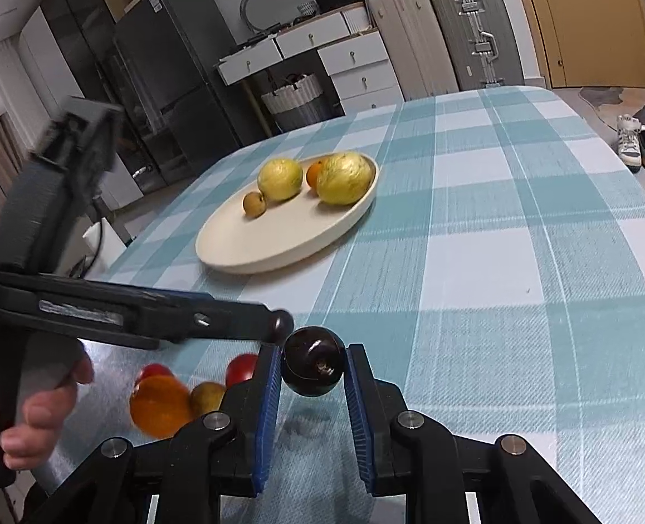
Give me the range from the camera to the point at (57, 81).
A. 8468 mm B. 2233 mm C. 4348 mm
B. 2233 mm
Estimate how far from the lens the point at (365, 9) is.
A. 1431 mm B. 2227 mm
A. 1431 mm
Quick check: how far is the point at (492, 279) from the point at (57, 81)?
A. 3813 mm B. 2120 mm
A. 3813 mm
